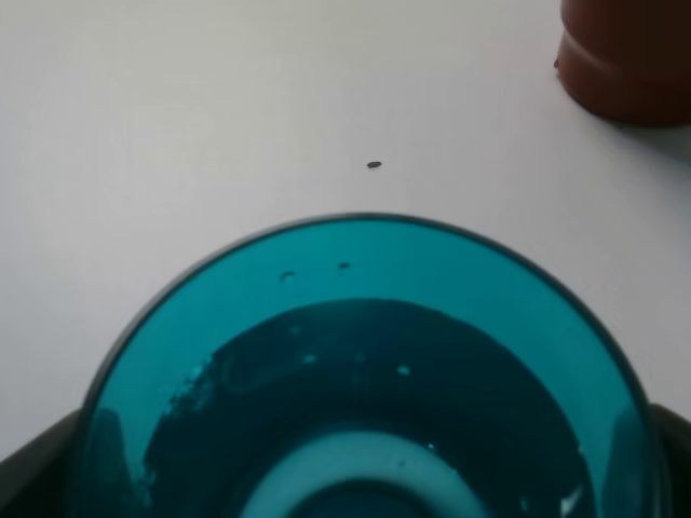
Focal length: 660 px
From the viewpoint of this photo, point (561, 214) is 0.236 m away.
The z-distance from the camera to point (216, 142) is 0.255 m.
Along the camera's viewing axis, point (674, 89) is 0.244 m out.
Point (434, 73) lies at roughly 0.279 m from the camera.
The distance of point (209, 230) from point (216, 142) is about 0.043 m.
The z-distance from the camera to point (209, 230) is 0.230 m.
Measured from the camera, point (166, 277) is 0.218 m away.
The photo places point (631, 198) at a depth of 0.241 m.
